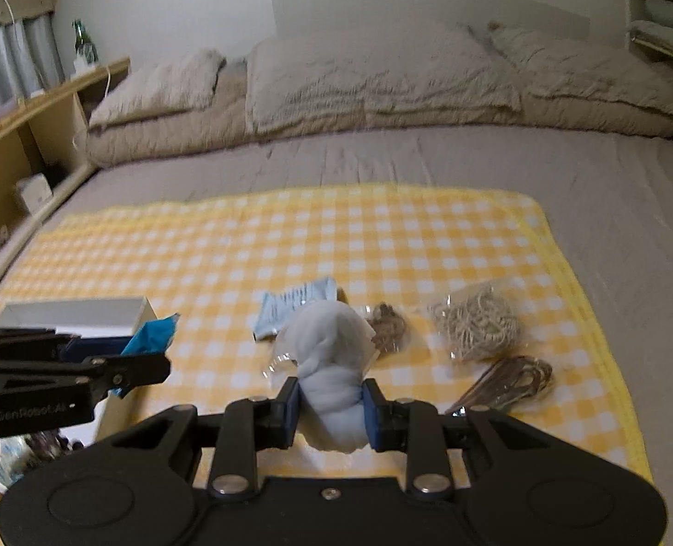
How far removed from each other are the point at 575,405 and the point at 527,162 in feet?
1.721

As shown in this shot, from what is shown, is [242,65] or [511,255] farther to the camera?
[242,65]

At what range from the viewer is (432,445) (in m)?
0.067

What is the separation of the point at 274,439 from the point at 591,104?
3.585 feet

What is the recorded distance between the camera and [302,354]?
12.9cm

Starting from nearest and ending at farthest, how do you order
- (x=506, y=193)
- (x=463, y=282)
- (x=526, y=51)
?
1. (x=463, y=282)
2. (x=506, y=193)
3. (x=526, y=51)

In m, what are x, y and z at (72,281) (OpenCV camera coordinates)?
(-0.453, 0.004, 0.461)

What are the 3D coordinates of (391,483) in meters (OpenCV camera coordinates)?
(0.010, 0.039, 0.054)

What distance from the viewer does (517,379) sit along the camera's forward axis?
0.862 feet

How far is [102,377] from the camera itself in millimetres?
126

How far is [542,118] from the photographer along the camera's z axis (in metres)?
0.728

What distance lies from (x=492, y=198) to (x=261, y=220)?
0.365m

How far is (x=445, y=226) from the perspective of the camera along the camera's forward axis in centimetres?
46.1

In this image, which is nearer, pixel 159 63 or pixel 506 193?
pixel 506 193

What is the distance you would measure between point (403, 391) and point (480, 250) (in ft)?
0.748

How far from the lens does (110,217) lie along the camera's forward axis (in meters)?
0.590

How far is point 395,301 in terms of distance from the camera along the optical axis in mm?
370
